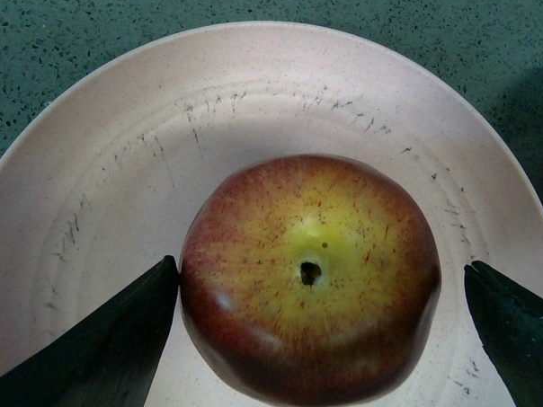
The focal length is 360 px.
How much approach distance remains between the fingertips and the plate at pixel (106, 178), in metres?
approx. 0.057 m

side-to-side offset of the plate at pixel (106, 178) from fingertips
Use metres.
left by 0.085 m

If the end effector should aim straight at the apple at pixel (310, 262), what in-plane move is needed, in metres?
left by 0.003 m, then up by 0.013 m

